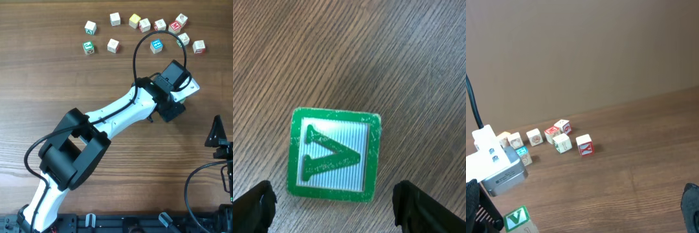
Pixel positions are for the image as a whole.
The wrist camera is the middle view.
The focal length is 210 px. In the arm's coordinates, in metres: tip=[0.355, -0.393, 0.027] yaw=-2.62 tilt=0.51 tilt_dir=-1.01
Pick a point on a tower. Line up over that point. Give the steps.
Tower: pixel (333, 155)
Going straight down, the gripper lands at: (336, 174)
Gap right in the picture ≈ 0.000 m
Gap up in the picture ≈ 0.020 m
Picture right, in the arm's axes = (cos(yaw), sin(yaw)) = (cos(-2.62), sin(-2.62)) = (-0.867, -0.498)
Picture up, in the arm's axes = (-sin(yaw), cos(yaw)) = (0.498, -0.867)
Move = gap right × picture right + gap up × picture up = 0.000 × (-0.867, -0.498) + 0.020 × (0.498, -0.867) = (0.010, -0.017) m
Goal = tip + move = (0.355, -0.393) + (0.010, -0.017) = (0.365, -0.410) m
Length of the move = √(0.010² + (-0.017)²) = 0.01972 m
Lined up before the move (within 0.02 m)? 0.01972 < 0.02, so yes
